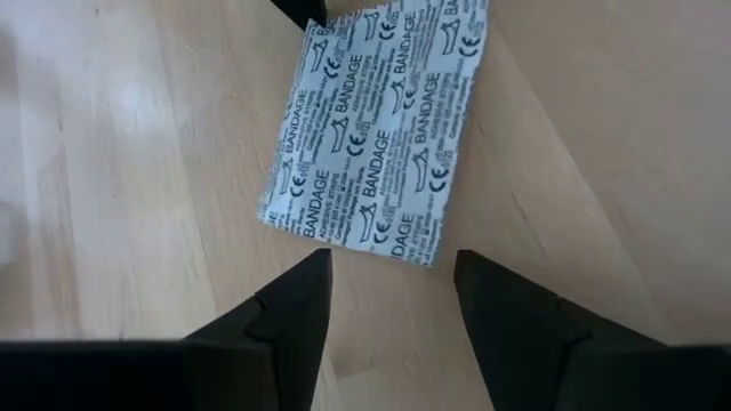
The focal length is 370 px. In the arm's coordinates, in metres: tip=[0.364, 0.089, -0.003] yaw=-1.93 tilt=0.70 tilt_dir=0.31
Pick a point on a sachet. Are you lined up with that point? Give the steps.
Sachet: pixel (372, 126)
Where the gripper would land if lowered straight down: (411, 267)
Error right in the picture ≈ -0.013 m
Error up in the picture ≈ 0.049 m
Picture right, in the arm's axes = (cos(yaw), sin(yaw)) = (cos(-1.93), sin(-1.93)) = (-0.352, -0.936)
Picture up, in the arm's axes = (-sin(yaw), cos(yaw)) = (0.936, -0.352)
Move = error right × picture right + error up × picture up = -0.013 × (-0.352, -0.936) + 0.049 × (0.936, -0.352) = (0.050, -0.005) m
Target = tip + move = (0.364, 0.089) + (0.050, -0.005) = (0.414, 0.084) m
Length of the move = √(0.050² + (-0.005)²) = 0.050 m
Lined up (within 0.02 m)? 0.050 ≥ 0.02, so no
